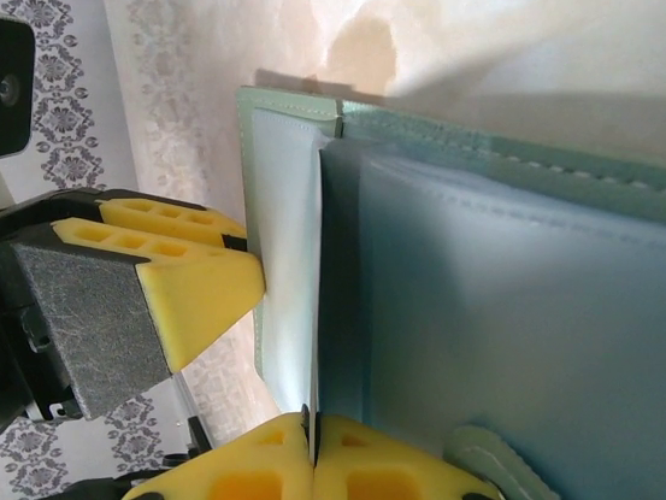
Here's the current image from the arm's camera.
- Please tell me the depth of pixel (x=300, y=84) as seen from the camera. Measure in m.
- Its depth is about 0.119 meters.
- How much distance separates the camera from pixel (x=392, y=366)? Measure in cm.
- That's 9.8 centimeters.
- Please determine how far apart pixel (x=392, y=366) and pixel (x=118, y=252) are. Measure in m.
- They're about 0.083 meters apart.
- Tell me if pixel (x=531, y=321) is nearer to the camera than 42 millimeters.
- no
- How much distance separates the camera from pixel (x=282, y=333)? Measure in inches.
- It's roughly 5.8 inches from the lens.
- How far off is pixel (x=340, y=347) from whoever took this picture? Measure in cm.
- Roughly 11.4 centimeters from the viewpoint.
